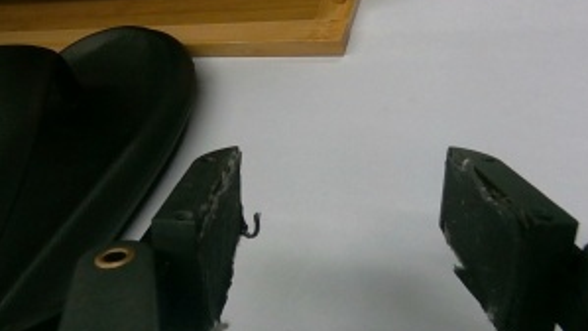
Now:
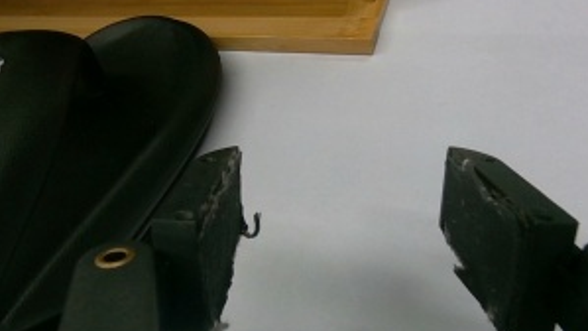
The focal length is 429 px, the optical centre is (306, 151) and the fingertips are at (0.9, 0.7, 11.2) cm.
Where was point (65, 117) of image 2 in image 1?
[38, 129]
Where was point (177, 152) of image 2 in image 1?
[154, 157]
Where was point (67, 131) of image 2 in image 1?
[43, 142]
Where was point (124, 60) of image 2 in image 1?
[99, 70]
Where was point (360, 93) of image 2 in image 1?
[333, 93]
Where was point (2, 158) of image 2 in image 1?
out of view
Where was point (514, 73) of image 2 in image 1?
[484, 69]
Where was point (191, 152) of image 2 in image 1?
[168, 156]
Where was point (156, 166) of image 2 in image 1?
[131, 172]
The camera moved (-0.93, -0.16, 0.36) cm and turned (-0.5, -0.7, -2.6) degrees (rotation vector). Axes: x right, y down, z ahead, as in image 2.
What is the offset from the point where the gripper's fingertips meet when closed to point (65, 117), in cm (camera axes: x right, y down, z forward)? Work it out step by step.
Same point in image 1: (38, 129)
Lens distortion: small
Corrected for the turn = (38, 129) rotated by (0.5, 0.7, 2.6) degrees = (46, 113)
Disparity in x = 46 - 65 = -19 px
Pixels from centre = 46 - 306 = -260 px
Depth = (focal length × move right - pixels from centre × move ahead) / disparity = (429 × (-0.93) - (-260) × 0.36) / (-19) = (-398.97 - (-93.6)) / (-19) = -305.37 / (-19) = 16.1 cm
Right of the camera = (x - centre x) × depth / focal length = (65 - 306) × 16.1 / 429 = -9.0 cm
Down from the camera = (y - centre y) × depth / focal length = (117 - 151) × 16.1 / 429 = -1.3 cm
From the fingertips = (right, down, depth) - fingertips = (-9.0, -1.3, 16.1) - (0.9, 0.7, 11.2) = (-9.9, -2.0, 4.9) cm
Would closing now pinch that exact spot? no
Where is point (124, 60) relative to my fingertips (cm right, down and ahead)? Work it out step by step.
Same point in image 1: (99, 70)
Lens distortion: small
Corrected for the turn = (99, 70) rotated by (0.5, 0.7, 2.6) degrees = (109, 57)
Disparity in x = 109 - 124 = -15 px
Pixels from centre = 109 - 306 = -197 px
Depth = (focal length × move right - pixels from centre × move ahead) / disparity = (429 × (-0.93) - (-197) × 0.36) / (-15) = (-398.97 - (-70.92)) / (-15) = -328.05 / (-15) = 21.9 cm
Right of the camera = (x - centre x) × depth / focal length = (124 - 306) × 21.9 / 429 = -9.3 cm
Down from the camera = (y - centre y) × depth / focal length = (60 - 151) × 21.9 / 429 = -4.6 cm
From the fingertips = (right, down, depth) - fingertips = (-9.3, -4.6, 21.9) - (0.9, 0.7, 11.2) = (-10.2, -5.3, 10.7) cm
Would closing now pinch that exact spot? no
